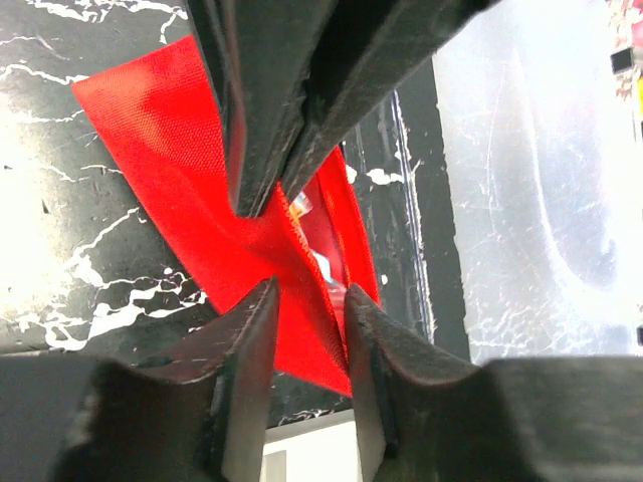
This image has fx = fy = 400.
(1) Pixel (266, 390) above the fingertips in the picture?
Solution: no
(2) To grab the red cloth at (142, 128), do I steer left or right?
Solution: left
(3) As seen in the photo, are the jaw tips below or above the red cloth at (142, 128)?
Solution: below
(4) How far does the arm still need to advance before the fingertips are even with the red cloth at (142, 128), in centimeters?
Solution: 7.4
